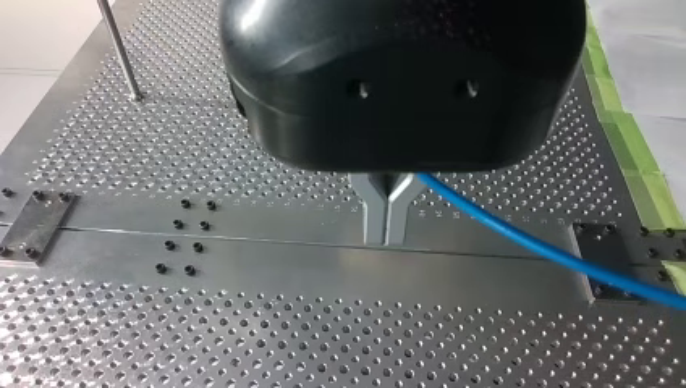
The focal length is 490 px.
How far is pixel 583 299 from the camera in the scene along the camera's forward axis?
50.5 cm

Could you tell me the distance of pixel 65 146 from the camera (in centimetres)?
63.5

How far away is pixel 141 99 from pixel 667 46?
33.62 inches

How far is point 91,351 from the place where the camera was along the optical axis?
1.505 feet

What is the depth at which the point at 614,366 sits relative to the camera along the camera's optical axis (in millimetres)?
459

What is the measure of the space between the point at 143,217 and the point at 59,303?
0.123 meters

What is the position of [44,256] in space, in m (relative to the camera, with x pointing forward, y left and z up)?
(0.526, 0.324, -0.050)

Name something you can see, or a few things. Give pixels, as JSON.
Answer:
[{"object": "thin blue cable", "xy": [526, 243]}]

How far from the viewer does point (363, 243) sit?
1.789 ft

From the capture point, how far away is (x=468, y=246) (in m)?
0.546

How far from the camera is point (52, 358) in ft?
1.491

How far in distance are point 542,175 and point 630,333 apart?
0.217m

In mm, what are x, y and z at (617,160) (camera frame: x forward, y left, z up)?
(639, -347, 63)

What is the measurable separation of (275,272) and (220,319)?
73mm

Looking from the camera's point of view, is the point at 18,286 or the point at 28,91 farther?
the point at 28,91

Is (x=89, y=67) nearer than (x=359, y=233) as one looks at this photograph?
No

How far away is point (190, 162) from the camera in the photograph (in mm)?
621

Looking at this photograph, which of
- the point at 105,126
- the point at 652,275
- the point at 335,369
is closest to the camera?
the point at 335,369
